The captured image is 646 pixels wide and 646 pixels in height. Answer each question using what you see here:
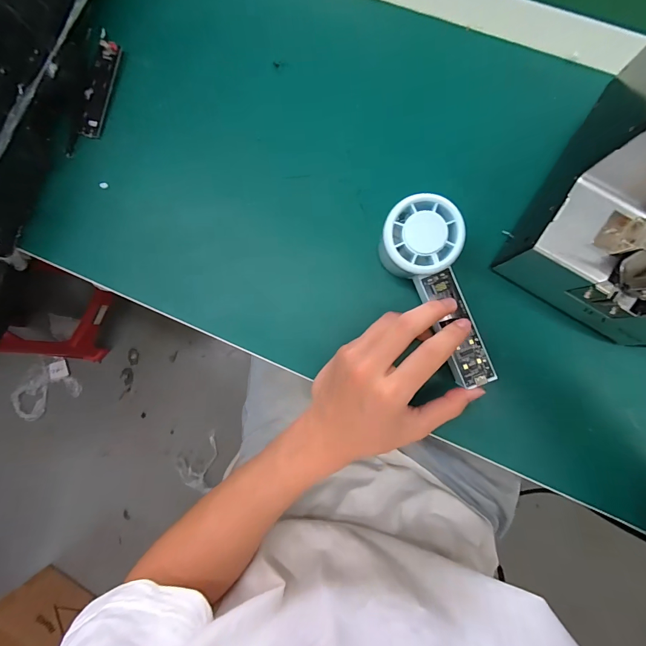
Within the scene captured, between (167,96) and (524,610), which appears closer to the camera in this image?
(524,610)

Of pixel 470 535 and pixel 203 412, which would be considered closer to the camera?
pixel 470 535

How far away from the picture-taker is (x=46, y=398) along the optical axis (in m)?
1.12

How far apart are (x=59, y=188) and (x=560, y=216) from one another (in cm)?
43.5

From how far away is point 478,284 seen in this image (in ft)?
1.04

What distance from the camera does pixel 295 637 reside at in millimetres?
254

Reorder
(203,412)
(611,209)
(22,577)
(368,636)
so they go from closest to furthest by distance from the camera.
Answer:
(611,209)
(368,636)
(203,412)
(22,577)

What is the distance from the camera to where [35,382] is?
1.10 metres

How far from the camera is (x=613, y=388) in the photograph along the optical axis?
295mm

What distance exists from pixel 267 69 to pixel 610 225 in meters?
0.32

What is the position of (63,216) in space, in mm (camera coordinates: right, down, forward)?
(-258, -106, 349)

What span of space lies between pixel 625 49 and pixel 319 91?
0.26 meters

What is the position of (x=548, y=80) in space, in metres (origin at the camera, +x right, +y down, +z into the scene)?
(0.197, -0.212, 0.307)

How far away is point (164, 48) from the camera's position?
1.131 ft

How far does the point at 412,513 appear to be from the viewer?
40.9cm

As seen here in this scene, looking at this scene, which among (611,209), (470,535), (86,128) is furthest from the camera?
(470,535)

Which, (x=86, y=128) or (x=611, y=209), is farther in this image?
(x=86, y=128)

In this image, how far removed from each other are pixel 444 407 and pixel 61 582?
135.1 centimetres

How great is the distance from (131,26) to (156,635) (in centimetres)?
52.0

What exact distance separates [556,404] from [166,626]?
34.6cm

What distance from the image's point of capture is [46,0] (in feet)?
1.01

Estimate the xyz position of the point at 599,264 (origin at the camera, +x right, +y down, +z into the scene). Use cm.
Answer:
(17.6, -3.8, 22.4)

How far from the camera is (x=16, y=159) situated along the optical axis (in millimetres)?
318
